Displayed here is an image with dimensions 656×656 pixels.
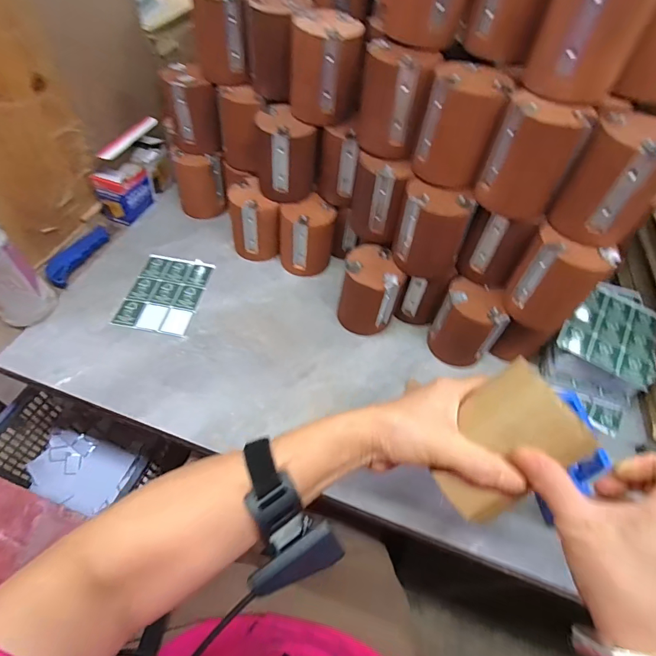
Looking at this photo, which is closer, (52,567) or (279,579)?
(52,567)

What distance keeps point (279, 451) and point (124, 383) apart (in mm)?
286

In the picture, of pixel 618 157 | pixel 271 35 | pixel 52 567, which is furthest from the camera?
pixel 271 35

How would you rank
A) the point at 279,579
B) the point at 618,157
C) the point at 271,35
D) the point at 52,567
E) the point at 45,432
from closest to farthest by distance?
the point at 52,567 < the point at 279,579 < the point at 618,157 < the point at 271,35 < the point at 45,432

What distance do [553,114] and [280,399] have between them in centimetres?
40.9

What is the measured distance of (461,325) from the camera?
1.656 feet

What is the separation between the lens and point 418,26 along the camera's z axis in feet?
1.38

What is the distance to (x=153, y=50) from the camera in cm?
68.3

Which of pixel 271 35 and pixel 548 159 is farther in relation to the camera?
pixel 271 35

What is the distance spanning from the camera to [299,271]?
2.042ft

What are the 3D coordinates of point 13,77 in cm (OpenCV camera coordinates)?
(-37.3, -29.7, 47.9)

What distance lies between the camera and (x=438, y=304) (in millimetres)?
539

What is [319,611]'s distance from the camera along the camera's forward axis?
0.51 m

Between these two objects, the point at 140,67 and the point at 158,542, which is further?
the point at 140,67

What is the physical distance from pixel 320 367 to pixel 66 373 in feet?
1.04

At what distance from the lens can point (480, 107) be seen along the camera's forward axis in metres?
0.39

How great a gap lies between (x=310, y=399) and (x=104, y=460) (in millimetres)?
790

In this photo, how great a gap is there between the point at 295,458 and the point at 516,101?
37.2 cm

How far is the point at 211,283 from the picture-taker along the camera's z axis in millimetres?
610

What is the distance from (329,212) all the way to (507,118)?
0.841ft

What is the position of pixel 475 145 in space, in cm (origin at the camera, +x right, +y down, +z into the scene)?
(15.2, -18.8, 42.3)

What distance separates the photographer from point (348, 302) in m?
0.56

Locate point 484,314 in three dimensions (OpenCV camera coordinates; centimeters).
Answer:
(18.7, -1.7, 49.1)
